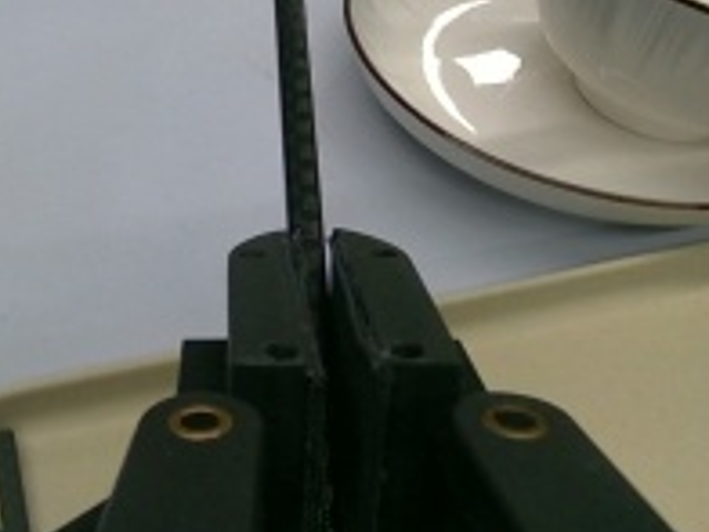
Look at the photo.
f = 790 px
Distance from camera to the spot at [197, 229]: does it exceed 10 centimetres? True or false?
True.
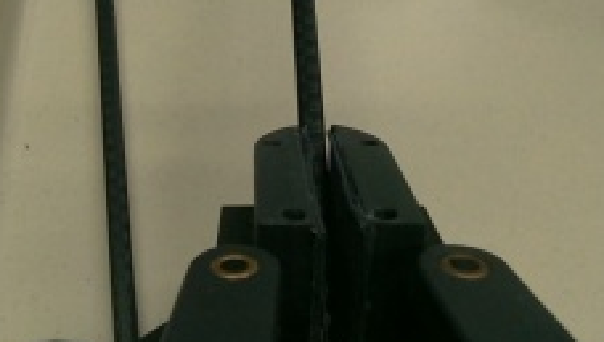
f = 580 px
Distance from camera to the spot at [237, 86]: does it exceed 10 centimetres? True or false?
True.
